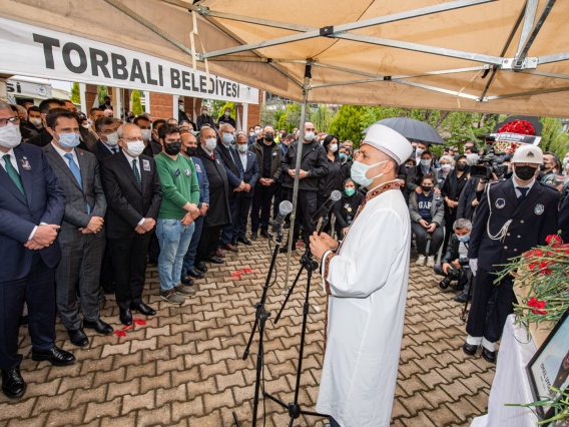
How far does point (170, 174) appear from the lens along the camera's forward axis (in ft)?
13.8

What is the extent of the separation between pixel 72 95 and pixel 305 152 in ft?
103

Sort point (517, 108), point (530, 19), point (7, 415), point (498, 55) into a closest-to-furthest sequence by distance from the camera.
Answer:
point (530, 19) → point (7, 415) → point (498, 55) → point (517, 108)

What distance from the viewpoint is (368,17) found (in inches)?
118

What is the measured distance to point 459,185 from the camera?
22.2ft

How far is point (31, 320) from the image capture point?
123 inches

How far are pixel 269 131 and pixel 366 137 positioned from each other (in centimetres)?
531

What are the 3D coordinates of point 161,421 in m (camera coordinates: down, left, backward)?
(1.77, 1.04, -2.72)

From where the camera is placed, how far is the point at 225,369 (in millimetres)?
3366

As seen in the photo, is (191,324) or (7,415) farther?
(191,324)

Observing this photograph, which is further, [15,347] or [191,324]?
[191,324]

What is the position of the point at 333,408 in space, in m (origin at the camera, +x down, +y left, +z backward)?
(1.45, -0.36, -2.36)

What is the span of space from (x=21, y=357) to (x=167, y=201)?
7.02 feet

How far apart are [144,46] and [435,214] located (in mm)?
6132

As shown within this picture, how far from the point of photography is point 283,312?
457cm

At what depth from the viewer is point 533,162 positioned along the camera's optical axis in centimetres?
336

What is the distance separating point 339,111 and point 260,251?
17670mm

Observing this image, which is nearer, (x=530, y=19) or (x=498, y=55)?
(x=530, y=19)

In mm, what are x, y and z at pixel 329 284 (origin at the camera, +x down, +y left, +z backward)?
(477, -303, -2144)

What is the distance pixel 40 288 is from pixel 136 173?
149 cm

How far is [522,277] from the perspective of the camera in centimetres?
197

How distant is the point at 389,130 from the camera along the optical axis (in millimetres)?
2254

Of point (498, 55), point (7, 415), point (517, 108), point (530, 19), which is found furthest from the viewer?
point (517, 108)
